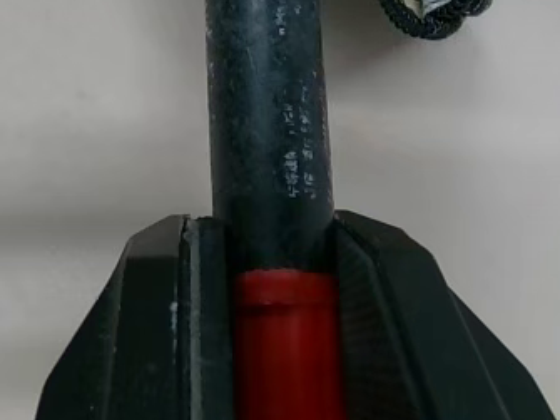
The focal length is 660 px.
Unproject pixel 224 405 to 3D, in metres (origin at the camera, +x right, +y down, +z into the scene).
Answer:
(-0.005, 0.018, 0.062)

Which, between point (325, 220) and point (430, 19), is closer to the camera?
point (325, 220)

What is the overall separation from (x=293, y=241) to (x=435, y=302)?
0.86 inches

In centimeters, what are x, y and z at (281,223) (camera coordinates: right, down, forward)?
(0.0, 0.2, 8.8)

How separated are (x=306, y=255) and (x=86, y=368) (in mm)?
34

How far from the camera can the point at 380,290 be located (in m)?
0.07

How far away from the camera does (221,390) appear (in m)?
0.06

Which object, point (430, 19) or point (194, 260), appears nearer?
point (194, 260)

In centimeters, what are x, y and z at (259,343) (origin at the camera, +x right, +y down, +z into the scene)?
(-0.3, 1.7, 8.4)

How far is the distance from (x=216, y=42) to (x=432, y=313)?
0.05 m

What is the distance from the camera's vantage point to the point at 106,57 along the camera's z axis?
0.564ft

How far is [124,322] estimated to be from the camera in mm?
66

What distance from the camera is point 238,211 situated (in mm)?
89

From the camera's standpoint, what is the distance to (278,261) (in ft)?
0.28

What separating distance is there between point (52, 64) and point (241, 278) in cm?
10.8

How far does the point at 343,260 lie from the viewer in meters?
0.09

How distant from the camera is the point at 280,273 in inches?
3.36

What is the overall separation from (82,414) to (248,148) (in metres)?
0.04

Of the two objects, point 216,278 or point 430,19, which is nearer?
point 216,278

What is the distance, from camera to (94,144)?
0.550ft

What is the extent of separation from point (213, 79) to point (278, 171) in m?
0.02
